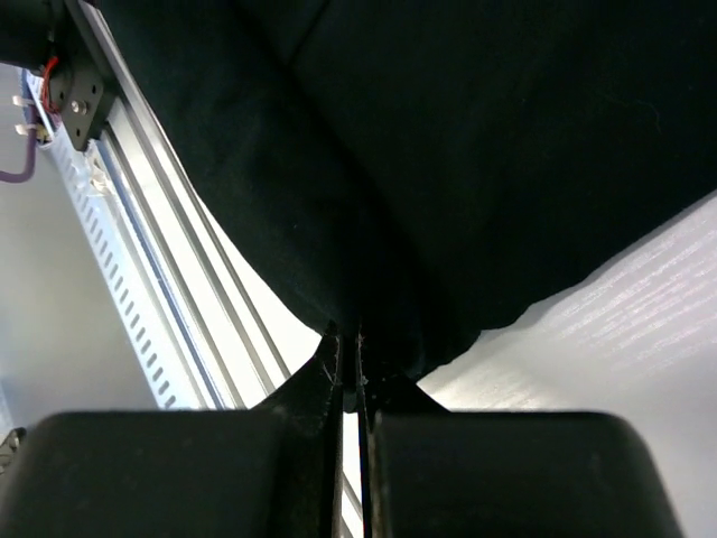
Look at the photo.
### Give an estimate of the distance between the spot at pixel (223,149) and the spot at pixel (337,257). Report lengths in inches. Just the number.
3.0

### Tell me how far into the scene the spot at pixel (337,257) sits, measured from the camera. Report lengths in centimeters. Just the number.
16.2

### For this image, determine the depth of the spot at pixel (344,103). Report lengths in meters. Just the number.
0.177

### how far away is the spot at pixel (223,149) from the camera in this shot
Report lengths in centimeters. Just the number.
19.2

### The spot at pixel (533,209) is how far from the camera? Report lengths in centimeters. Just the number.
13.9

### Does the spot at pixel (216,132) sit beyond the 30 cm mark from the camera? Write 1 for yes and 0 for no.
0

